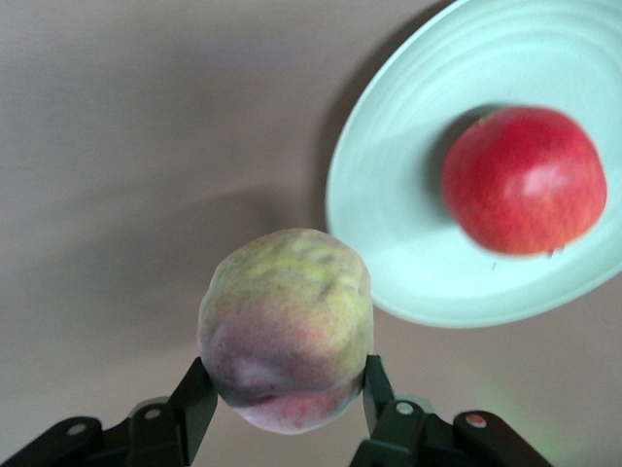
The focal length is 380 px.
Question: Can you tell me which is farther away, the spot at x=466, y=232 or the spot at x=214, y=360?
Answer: The spot at x=466, y=232.

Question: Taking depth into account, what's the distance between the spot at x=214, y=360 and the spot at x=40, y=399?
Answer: 30.9 cm.

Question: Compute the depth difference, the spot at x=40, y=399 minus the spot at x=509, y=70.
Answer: 13.5 cm.

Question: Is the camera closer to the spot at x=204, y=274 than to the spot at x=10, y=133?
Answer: No.

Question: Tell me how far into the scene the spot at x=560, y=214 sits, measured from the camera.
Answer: 18.4 cm.

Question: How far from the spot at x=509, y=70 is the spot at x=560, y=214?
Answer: 8.1 cm.

